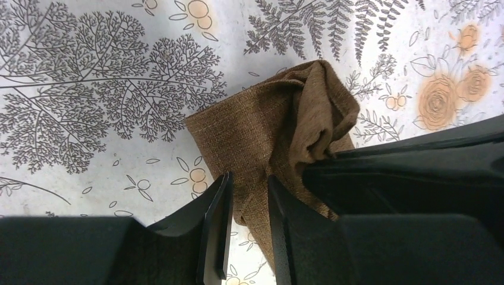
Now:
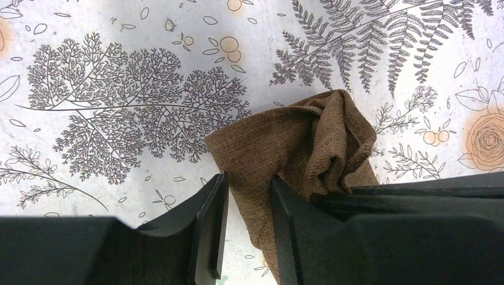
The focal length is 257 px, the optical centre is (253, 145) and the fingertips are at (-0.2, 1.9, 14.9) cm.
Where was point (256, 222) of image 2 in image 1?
[242, 199]
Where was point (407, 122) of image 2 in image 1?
[372, 89]
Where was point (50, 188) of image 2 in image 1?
out of view
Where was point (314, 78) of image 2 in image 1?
[288, 46]
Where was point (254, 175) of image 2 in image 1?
[243, 154]
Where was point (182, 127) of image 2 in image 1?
[152, 103]
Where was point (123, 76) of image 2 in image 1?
[74, 45]
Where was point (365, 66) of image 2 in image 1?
[334, 35]
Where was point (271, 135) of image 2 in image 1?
[257, 113]
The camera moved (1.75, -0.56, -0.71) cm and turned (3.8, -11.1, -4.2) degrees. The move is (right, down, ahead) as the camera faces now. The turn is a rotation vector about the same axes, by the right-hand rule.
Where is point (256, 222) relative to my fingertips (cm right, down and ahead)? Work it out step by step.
Match in image 1: (242, 199)
Lens distortion: small
Corrected for the turn = (242, 199) rotated by (-3.8, 11.1, 4.2) degrees = (288, 219)
Disparity in x = 288 - 256 = 32 px
Pixels from centre = 288 - 253 = 35 px
Depth = (focal length · move right - pixels from centre · move ahead) / disparity = (257 · 1.75 - 35 · (-0.71)) / 32 = (449.75 - (-24.85)) / 32 = 474.6 / 32 = 14.8 cm
Right of the camera = (x - centre x) · depth / focal length = (256 - 253) · 14.8 / 257 = 0.2 cm
Down from the camera = (y - centre y) · depth / focal length = (222 - 145) · 14.8 / 257 = 4.4 cm
From the fingertips = (right, down, depth) - fingertips = (0.2, 4.4, 14.8) - (-0.2, 1.9, 14.9) = (0.4, 2.5, -0.1) cm
Between the fingers? maybe
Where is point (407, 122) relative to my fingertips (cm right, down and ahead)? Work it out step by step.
Match in image 1: (372, 89)
Lens distortion: small
Corrected for the turn = (372, 89) rotated by (-3.8, 11.1, 4.2) degrees = (441, 113)
Disparity in x = 441 - 407 = 34 px
Pixels from centre = 441 - 253 = 188 px
Depth = (focal length · move right - pixels from centre · move ahead) / disparity = (257 · 1.75 - 188 · (-0.71)) / 34 = (449.75 - (-133.48)) / 34 = 583.23 / 34 = 17.2 cm
Right of the camera ≈ 10.5 cm
Down from the camera ≈ -1.5 cm
From the fingertips = (right, down, depth) - fingertips = (10.5, -1.5, 17.2) - (-0.2, 1.9, 14.9) = (10.7, -3.4, 2.3) cm
Between the fingers? no
